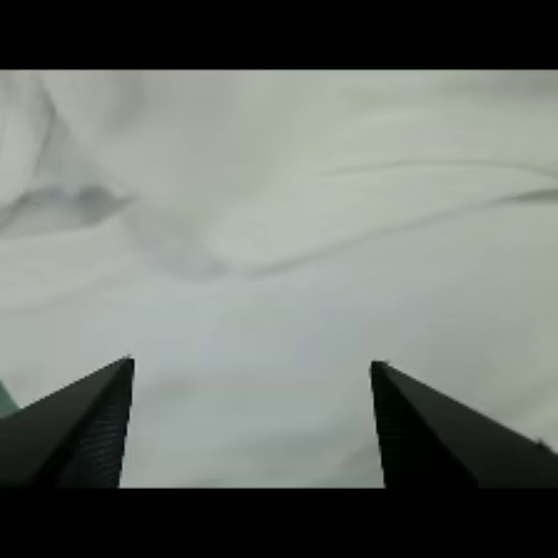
The spot at pixel x=297, y=198 sits 22.6 centimeters from the camera.
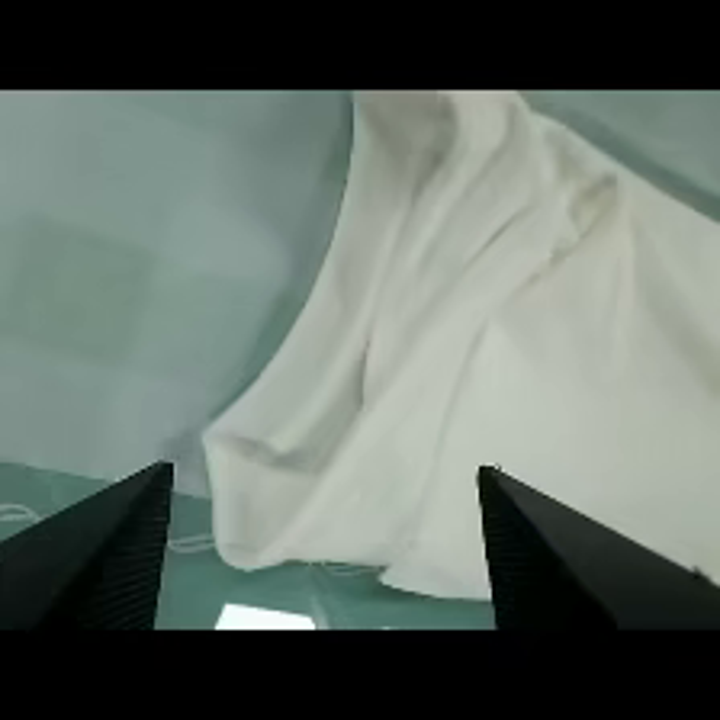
The spot at pixel x=101, y=451 sits 26.7 centimeters from the camera.
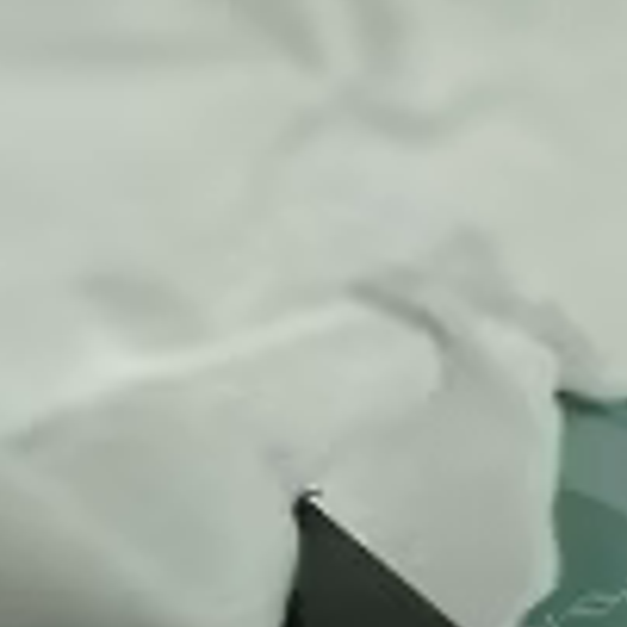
The spot at pixel x=574, y=419 sits 33.1 centimeters from the camera.
